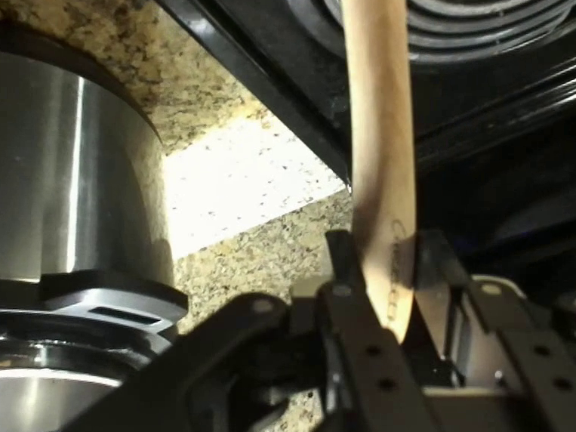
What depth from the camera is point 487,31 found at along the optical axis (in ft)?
1.05

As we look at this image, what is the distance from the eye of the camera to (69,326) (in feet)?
0.87

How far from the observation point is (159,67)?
15.32 inches

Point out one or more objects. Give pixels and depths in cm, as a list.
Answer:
- spatula (379, 108): 15.6 cm

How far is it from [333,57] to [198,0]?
0.307 feet

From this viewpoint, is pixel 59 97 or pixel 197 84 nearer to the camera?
pixel 59 97

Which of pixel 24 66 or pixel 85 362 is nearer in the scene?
pixel 85 362

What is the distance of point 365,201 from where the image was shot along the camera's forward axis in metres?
0.16

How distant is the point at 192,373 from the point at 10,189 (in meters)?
0.21

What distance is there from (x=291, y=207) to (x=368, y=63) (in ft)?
1.47

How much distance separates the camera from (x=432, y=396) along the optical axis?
0.10 meters

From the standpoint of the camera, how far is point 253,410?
0.12 metres

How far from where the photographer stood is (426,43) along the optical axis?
0.32 metres

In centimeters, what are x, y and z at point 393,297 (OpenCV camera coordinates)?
(3.1, 2.4, 16.5)

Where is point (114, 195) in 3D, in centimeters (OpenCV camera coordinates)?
(-9.9, -1.1, 31.7)

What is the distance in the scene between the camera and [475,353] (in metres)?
0.12

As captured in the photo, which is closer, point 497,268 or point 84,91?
point 84,91

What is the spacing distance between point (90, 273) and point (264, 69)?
154mm
